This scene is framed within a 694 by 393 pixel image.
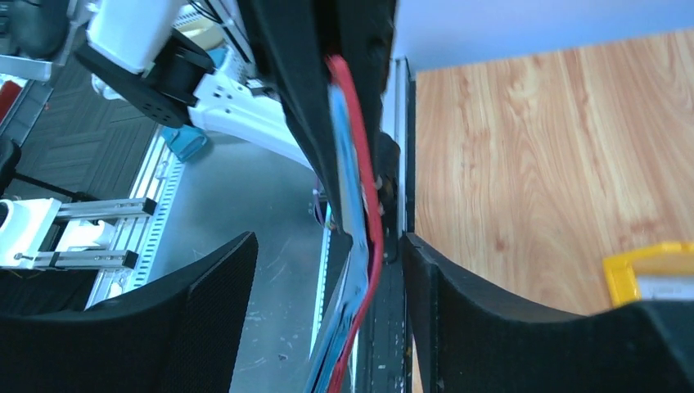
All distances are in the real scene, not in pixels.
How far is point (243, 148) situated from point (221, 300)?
64.2cm

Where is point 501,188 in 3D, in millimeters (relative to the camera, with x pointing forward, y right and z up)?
(509, 228, 8)

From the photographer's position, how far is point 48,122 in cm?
265.7

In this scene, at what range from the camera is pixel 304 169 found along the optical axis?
2.093 ft

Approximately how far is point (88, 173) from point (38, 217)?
1.744m

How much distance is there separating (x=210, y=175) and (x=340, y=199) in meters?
0.613

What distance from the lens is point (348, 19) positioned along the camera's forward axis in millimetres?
129

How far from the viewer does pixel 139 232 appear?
0.691 meters

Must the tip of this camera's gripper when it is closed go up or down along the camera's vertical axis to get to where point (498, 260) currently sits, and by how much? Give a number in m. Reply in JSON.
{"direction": "down", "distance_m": 0.068}

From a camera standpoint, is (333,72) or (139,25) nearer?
(333,72)

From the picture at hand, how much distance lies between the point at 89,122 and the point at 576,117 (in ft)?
9.587

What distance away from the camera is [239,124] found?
0.407 metres

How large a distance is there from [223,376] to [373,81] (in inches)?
4.67

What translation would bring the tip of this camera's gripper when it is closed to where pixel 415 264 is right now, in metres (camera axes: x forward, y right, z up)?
(-0.027, 0.031, -0.005)

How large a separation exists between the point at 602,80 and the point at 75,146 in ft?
9.479

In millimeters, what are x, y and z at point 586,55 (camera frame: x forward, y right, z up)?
(567, 395, 226)

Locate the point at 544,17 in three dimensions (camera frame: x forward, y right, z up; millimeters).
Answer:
(576, 332, 292)

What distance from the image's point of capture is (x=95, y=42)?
32.5 centimetres

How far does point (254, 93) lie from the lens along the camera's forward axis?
429 millimetres

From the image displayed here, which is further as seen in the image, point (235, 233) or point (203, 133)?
point (203, 133)

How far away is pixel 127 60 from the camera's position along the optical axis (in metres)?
0.337

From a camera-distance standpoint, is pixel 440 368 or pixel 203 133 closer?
pixel 440 368

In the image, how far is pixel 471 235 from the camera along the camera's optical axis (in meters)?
0.492

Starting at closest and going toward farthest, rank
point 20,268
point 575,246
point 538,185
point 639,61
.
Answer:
1. point 575,246
2. point 538,185
3. point 639,61
4. point 20,268

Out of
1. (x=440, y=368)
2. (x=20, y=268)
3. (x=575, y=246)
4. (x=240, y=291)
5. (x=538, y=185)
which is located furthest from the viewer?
(x=20, y=268)

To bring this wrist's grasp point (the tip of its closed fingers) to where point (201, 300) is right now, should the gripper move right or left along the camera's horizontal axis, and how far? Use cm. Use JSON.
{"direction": "left", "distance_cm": 3.1}

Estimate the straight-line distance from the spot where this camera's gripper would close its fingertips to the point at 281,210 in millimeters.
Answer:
475
